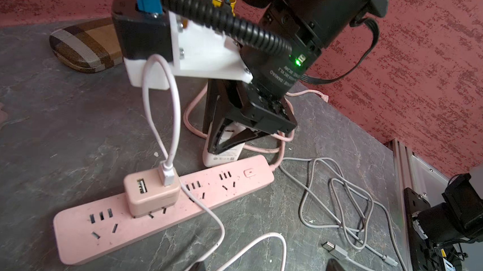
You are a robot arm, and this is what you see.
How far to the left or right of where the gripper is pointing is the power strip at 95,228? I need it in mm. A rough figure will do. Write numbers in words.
Left by one hundred forty-nine millimetres.

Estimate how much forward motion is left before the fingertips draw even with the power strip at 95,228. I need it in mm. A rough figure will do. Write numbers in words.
Sixty-three millimetres.

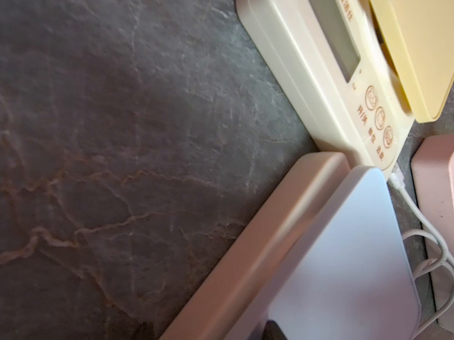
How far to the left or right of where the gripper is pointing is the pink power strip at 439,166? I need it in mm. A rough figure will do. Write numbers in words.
Right by one hundred eighty-four millimetres.

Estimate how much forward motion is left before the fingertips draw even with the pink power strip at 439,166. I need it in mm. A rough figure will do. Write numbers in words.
One hundred twenty-eight millimetres.

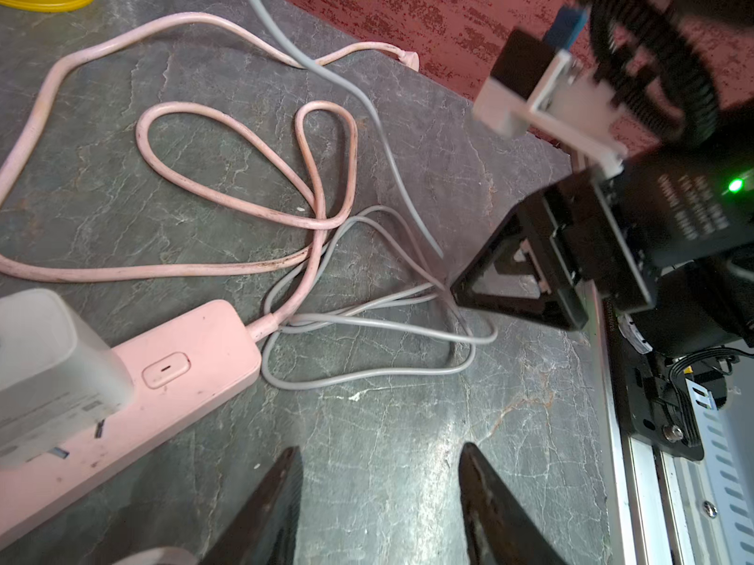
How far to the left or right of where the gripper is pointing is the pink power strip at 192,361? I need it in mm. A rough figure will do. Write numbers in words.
Left by ninety-one millimetres.

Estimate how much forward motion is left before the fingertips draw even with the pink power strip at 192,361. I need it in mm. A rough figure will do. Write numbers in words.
Fifty-nine millimetres.

